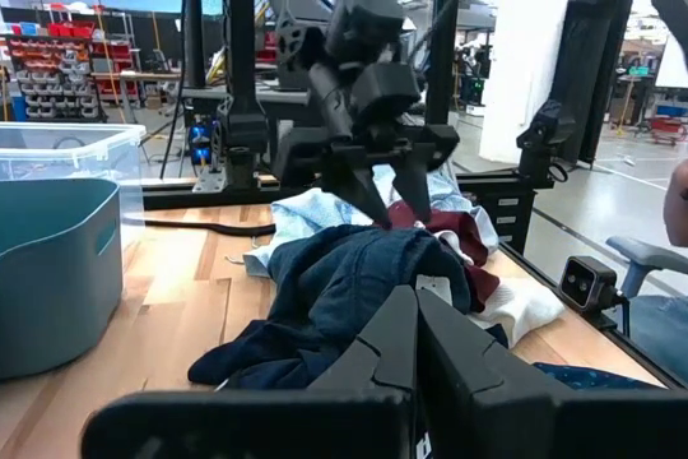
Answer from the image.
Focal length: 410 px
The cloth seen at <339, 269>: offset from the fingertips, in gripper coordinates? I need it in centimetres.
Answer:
4.1 cm to the left, then 9.0 cm down, then 21.6 cm forward
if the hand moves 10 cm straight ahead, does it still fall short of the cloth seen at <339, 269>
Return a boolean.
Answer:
true
